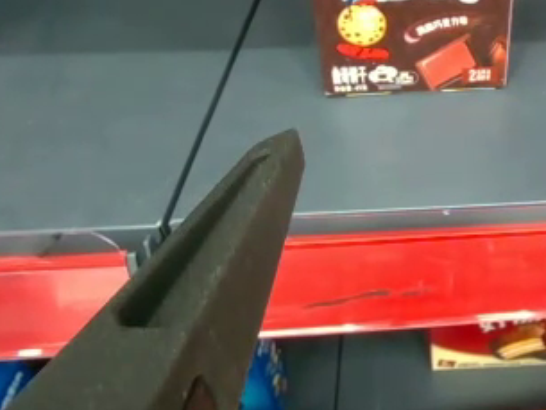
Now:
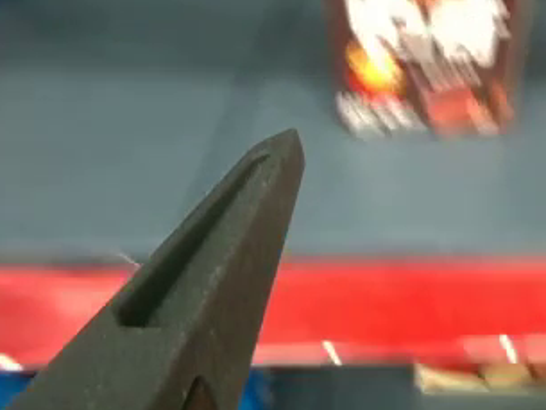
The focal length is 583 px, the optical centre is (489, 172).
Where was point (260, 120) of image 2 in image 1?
[244, 92]
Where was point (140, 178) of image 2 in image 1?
[118, 157]
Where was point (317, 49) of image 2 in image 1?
[303, 18]
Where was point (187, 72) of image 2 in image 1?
[166, 47]
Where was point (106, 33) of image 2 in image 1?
[81, 12]
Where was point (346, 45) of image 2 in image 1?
[328, 4]
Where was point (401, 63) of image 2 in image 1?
[389, 21]
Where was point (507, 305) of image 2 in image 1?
[515, 270]
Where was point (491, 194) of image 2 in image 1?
[492, 154]
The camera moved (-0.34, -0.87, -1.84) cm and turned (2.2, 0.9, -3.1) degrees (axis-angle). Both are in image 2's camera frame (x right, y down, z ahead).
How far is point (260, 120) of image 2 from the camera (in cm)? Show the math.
In image 1: (244, 92)
Lens distortion: small
Without the rotation = (244, 92) rotated by (-2.2, -0.9, 3.1) degrees = (239, 101)
Disparity in x = 239 − 260 = -21 px
Pixels from centre = 239 − 489 = -250 px
Depth = (focal length × move right − pixels from centre × move ahead) ÷ disparity = (583 × (-0.34) − (-250) × (-1.84)) ÷ (-21) = (-198.22 − 460) ÷ (-21) = -658.22 ÷ (-21) = 31.3 cm
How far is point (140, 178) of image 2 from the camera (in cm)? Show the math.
In image 1: (118, 157)
Lens distortion: small
Without the rotation = (118, 157) rotated by (-2.2, -0.9, 3.1) degrees = (106, 159)
Disparity in x = 106 − 140 = -34 px
Pixels from centre = 106 − 489 = -383 px
Depth = (focal length × move right − pixels from centre × move ahead) ÷ disparity = (583 × (-0.34) − (-383) × (-1.84)) ÷ (-34) = (-198.22 − 704.72) ÷ (-34) = -902.94 ÷ (-34) = 26.6 cm
